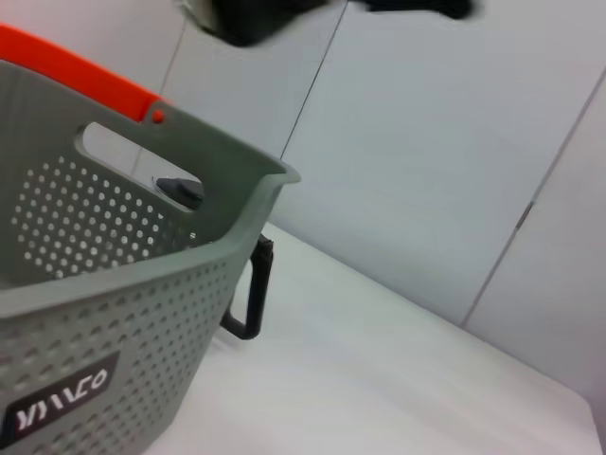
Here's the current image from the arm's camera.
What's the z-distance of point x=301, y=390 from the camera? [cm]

approximately 51.2 cm

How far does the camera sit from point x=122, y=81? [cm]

approximately 41.5 cm

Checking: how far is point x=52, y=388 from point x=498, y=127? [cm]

approximately 77.6 cm

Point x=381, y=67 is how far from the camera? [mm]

approximately 911 mm

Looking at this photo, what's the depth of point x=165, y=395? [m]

approximately 0.332 m

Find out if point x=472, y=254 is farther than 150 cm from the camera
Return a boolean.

false

